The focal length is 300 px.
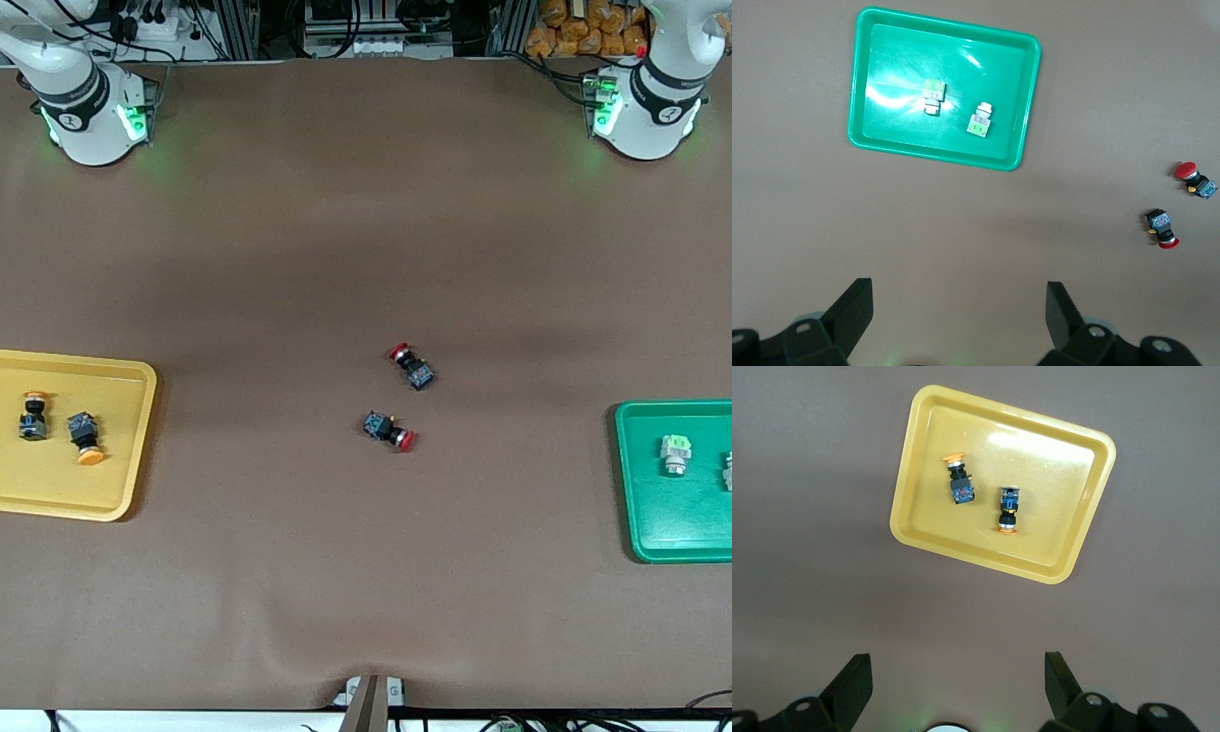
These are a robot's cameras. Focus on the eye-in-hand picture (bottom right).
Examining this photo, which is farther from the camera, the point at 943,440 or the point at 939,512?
the point at 939,512

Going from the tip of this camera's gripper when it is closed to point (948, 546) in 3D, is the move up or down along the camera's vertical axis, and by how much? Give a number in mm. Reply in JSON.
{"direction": "up", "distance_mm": 67}

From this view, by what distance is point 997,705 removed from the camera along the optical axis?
2.108 ft

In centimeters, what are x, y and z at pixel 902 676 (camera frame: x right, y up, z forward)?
(-16.2, -27.4, 63.9)

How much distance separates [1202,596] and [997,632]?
1.268 ft

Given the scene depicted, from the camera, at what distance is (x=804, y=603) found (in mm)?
607

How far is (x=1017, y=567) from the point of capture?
0.528m

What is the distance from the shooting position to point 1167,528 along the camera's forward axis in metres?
0.509

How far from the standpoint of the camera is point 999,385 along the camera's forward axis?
0.468 metres

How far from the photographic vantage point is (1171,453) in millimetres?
476

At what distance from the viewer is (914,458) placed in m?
0.495

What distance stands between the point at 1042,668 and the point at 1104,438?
0.448 meters

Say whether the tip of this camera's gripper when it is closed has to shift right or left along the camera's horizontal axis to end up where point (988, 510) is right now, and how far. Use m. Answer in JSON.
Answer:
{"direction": "right", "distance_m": 0.030}

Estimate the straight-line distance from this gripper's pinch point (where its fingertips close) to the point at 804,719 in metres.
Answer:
0.082

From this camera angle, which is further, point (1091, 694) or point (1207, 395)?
point (1207, 395)

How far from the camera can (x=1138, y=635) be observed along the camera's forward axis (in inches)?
22.44

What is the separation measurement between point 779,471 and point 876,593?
284 mm

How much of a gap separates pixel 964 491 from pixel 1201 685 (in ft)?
1.997

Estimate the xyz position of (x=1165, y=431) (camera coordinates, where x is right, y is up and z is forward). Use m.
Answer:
(0.299, 0.190, 0.467)

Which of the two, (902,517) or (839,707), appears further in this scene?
(902,517)

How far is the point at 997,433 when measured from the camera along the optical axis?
489 mm

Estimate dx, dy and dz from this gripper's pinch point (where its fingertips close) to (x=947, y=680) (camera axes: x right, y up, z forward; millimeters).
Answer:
(-54, -221, 470)

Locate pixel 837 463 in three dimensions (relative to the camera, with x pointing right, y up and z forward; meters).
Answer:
(-0.249, 0.154, 0.522)

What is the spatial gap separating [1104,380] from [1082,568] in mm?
309

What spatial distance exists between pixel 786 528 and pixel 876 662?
1.083 feet
